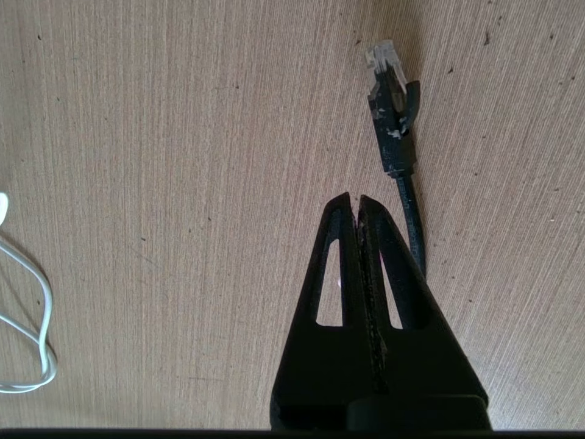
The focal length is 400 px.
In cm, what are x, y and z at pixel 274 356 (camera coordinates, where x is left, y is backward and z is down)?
(0.8, -18.0, 6.2)

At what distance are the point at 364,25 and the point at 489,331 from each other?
11.7cm

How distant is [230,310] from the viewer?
18.0 cm

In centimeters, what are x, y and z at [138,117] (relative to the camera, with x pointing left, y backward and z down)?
(6.2, -16.4, -4.1)

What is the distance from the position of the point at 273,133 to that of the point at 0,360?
22.9cm

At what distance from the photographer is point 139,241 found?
0.605ft

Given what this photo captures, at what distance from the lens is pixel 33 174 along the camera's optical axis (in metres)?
0.19

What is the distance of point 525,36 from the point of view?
0.11m

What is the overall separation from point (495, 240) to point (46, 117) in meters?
0.19

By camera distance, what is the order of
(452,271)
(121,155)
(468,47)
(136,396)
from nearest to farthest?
(468,47), (452,271), (121,155), (136,396)

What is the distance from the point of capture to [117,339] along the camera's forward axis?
210 millimetres

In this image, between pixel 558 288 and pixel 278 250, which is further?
pixel 278 250

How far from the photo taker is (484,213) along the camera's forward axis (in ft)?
0.43

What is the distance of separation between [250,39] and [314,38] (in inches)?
0.92

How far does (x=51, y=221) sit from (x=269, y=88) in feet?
0.43

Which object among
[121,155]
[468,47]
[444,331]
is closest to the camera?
[444,331]

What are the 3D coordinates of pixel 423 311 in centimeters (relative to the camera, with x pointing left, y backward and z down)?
(-2.9, -8.5, 2.0)

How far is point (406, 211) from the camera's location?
0.444ft

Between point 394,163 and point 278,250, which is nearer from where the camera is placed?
point 394,163

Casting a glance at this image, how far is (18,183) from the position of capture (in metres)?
0.20

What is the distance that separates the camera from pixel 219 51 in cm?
14.4

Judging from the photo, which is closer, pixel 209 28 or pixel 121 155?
pixel 209 28

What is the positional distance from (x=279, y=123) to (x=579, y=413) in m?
0.16
